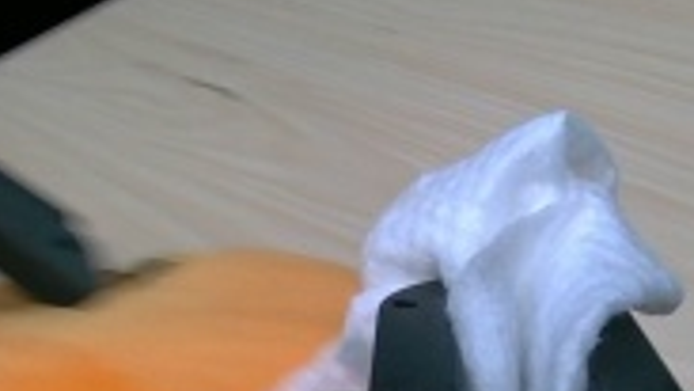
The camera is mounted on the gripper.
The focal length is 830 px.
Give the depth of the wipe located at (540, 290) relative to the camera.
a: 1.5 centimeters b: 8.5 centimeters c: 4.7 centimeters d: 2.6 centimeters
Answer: b
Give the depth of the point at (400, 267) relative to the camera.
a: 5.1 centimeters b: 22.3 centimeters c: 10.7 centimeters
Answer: c
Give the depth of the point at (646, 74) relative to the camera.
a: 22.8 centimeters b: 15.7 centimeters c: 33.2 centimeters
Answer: c
